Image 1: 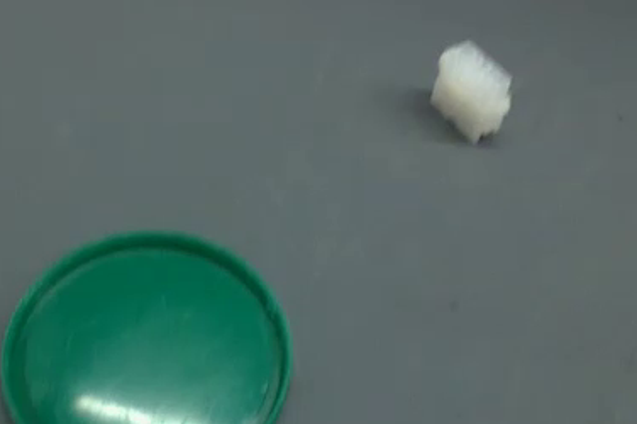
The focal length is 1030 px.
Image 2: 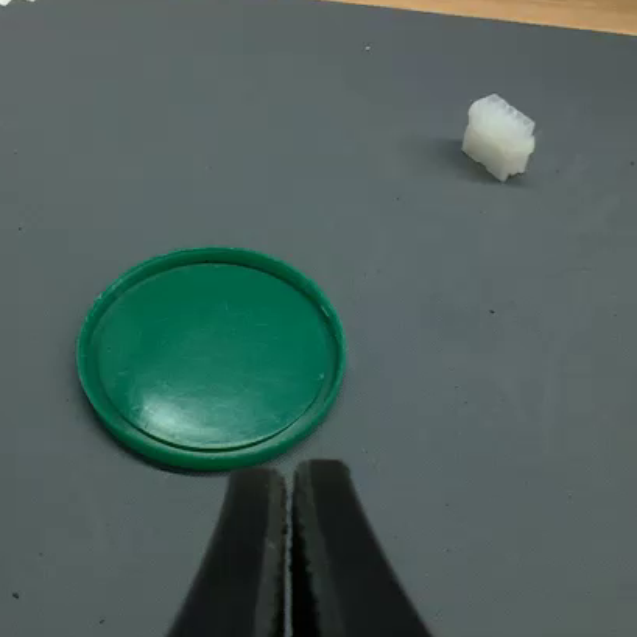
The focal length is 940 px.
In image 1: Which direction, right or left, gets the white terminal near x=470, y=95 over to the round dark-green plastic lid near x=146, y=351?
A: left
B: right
A
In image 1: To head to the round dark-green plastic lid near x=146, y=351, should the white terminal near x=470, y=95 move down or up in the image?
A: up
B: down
B
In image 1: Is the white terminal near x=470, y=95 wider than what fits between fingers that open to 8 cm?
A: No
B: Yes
A
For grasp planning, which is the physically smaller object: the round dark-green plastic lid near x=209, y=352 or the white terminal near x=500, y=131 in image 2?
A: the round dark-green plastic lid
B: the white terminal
B
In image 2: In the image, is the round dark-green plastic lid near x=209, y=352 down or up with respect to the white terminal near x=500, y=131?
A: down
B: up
A
